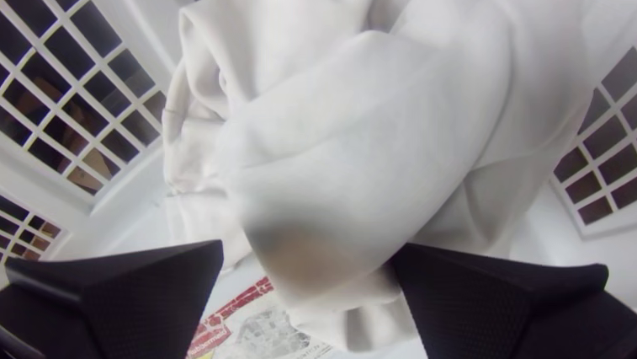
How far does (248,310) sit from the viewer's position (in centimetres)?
18.8

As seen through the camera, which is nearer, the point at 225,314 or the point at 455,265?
the point at 455,265

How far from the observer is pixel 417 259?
0.299ft

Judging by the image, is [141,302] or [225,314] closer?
[141,302]

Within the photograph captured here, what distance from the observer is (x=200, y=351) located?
17.8 cm

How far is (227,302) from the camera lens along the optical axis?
189 millimetres

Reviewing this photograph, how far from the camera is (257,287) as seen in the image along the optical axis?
193 mm

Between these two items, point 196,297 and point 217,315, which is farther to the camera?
point 217,315

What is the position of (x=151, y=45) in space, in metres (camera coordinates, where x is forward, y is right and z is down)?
(0.133, -0.094, -0.076)

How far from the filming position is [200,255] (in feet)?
0.298

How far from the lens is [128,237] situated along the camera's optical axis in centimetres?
20.0

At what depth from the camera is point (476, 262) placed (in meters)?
0.066

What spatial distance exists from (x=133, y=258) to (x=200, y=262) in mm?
31

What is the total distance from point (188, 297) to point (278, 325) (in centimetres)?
12.5

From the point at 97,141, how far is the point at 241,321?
0.165 m

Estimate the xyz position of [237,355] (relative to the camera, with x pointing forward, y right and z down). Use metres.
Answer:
(0.178, -0.057, 0.129)

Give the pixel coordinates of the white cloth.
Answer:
(368, 118)
